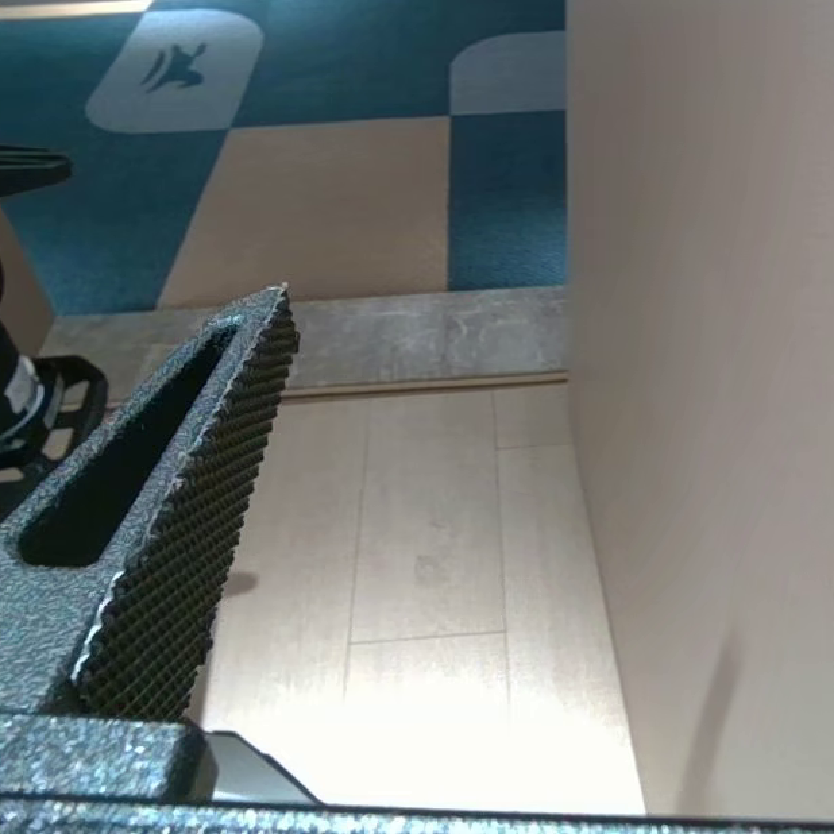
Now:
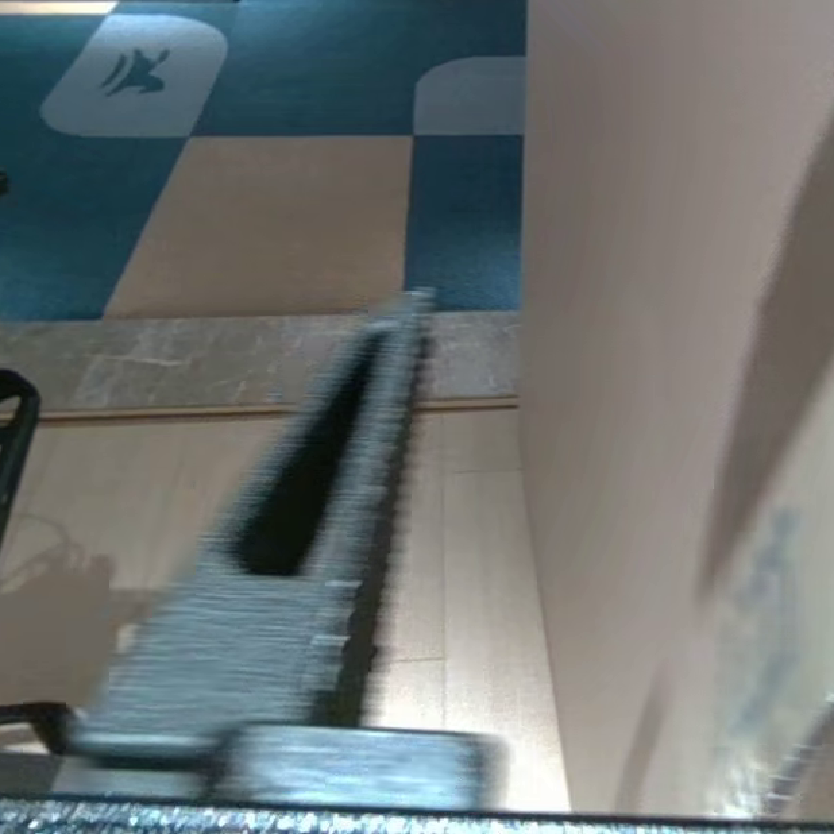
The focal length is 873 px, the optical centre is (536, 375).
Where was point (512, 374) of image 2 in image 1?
[560, 349]
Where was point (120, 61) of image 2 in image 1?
[159, 57]
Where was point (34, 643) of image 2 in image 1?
hidden
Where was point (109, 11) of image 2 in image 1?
[147, 8]
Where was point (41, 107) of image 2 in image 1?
[85, 106]
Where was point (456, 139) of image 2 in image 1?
[494, 117]
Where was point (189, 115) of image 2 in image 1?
[229, 107]
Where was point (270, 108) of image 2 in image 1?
[308, 96]
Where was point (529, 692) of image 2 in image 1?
[592, 662]
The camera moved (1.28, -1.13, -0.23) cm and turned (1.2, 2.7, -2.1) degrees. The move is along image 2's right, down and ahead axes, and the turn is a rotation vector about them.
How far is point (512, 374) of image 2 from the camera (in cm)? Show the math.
Match in image 1: (560, 349)
Lens distortion: small
With the camera's turn undone = (560, 349) rotated by (-1.2, -2.7, 2.1) degrees = (519, 367)
Shift in x = 519 - 512 = 7 px, too small to triangulate
Estimated depth ≈ 144.7 cm
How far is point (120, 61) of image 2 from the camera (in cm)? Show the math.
Match in image 1: (159, 57)
Lens distortion: small
With the camera's turn undone = (159, 57) rotated by (-1.2, -2.7, 2.1) degrees = (124, 56)
Shift in y = 56 - 61 = -5 px, too small to triangulate
Estimated depth ≈ 230.4 cm
